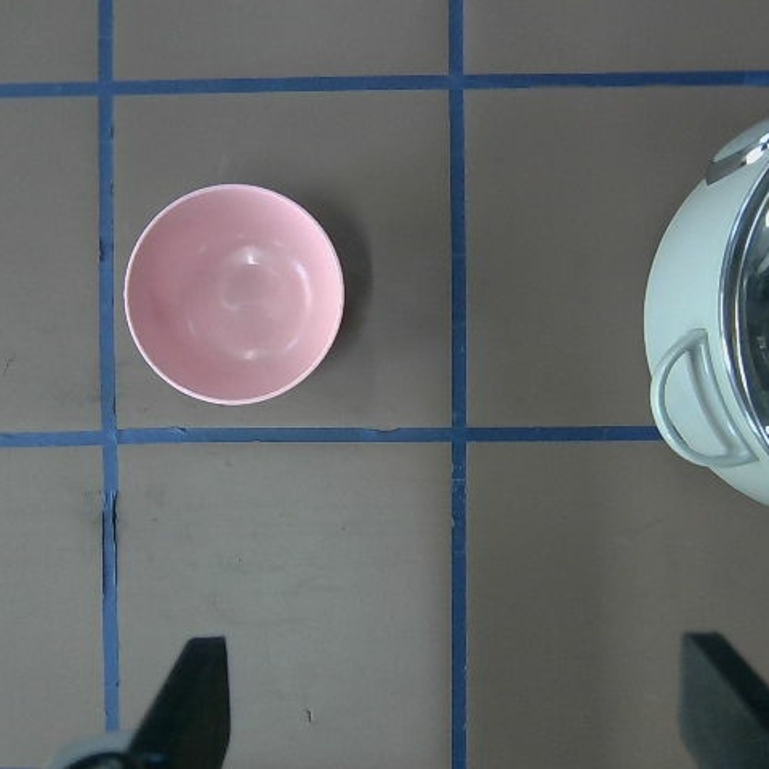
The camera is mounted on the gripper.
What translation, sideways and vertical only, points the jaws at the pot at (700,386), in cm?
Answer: right: 14.9 centimetres; up: 3.3 centimetres
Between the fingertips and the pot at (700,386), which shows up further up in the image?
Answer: the pot at (700,386)
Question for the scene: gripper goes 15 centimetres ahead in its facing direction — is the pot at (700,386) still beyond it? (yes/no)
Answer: yes
